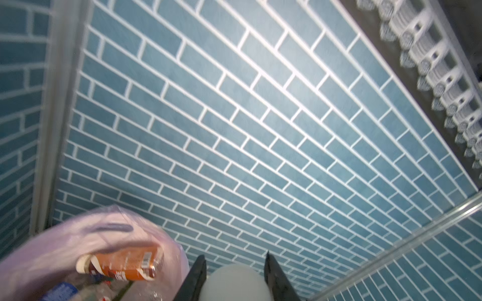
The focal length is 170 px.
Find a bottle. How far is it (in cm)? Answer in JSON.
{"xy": [131, 264], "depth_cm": 34.2}
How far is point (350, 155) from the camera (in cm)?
47.5
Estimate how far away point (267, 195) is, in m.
0.535
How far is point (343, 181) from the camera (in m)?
0.523
